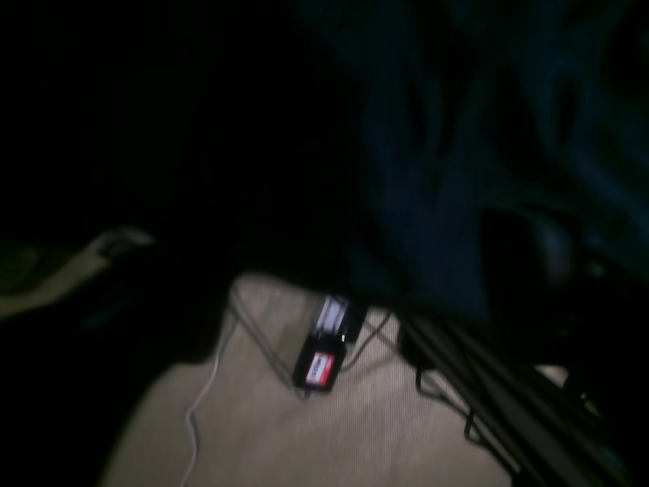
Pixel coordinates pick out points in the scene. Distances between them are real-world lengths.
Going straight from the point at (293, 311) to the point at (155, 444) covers 46.3 cm.
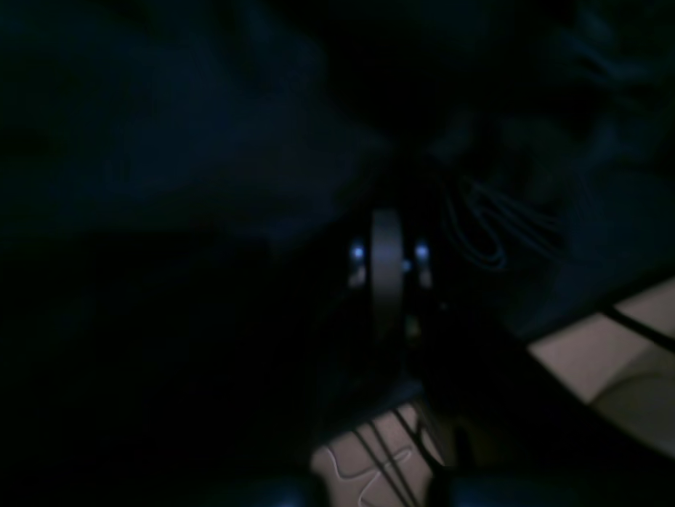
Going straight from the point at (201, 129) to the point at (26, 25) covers 4.0 cm.
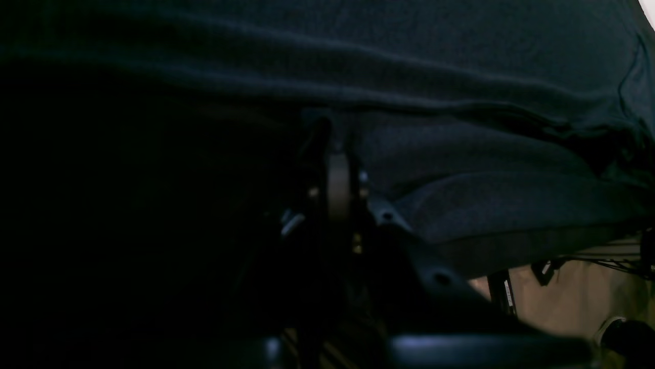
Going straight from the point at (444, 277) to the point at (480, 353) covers 2.0 cm.
